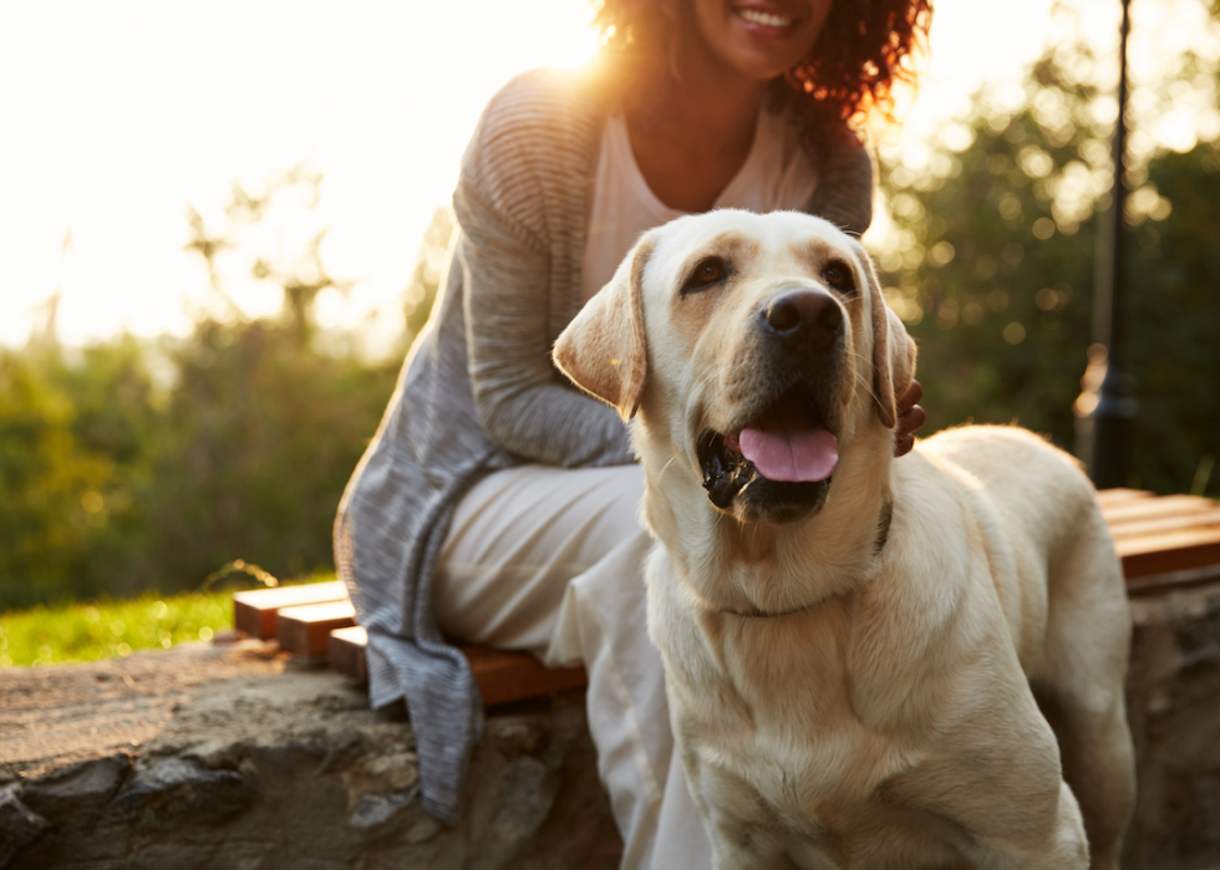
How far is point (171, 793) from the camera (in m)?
2.275
